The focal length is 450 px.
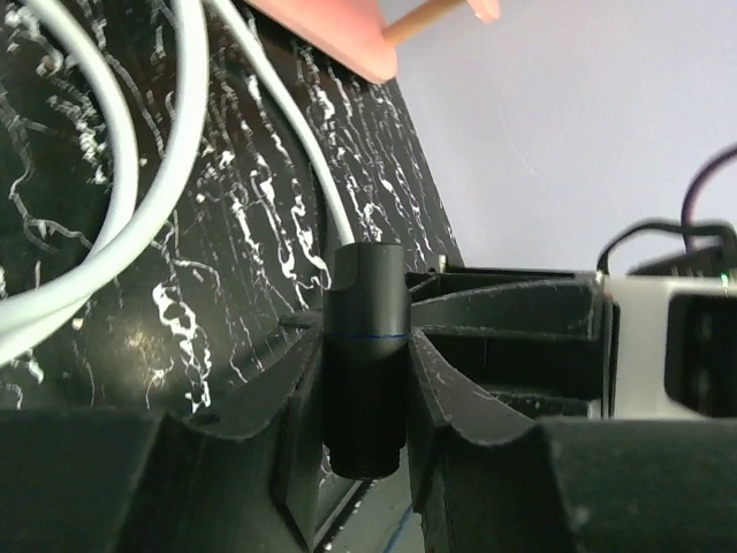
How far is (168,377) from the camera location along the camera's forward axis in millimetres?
292

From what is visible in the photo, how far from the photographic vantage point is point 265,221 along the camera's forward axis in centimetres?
40.6

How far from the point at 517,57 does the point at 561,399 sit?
0.698 m

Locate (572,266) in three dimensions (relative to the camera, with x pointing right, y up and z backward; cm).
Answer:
(35.2, 2.4, -77.6)

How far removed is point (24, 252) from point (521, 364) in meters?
0.263

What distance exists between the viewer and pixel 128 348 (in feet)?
0.903

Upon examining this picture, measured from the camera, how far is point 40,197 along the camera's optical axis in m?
0.256

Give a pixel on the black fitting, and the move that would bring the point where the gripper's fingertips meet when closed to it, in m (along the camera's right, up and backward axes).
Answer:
(369,305), offset (0.002, 0.013, 0.031)

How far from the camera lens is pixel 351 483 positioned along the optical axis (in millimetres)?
416

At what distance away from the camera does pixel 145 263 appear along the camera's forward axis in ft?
0.984

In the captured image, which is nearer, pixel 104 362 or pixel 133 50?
pixel 104 362

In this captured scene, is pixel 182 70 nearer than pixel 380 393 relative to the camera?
No

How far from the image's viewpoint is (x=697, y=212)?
0.677 metres

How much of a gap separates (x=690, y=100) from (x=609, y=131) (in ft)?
0.350

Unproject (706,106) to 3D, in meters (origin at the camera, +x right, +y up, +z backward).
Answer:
(0.481, 0.249, -0.634)

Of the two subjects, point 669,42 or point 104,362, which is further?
point 669,42

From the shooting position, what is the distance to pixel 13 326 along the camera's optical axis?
0.643 ft

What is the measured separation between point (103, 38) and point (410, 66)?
0.588 meters
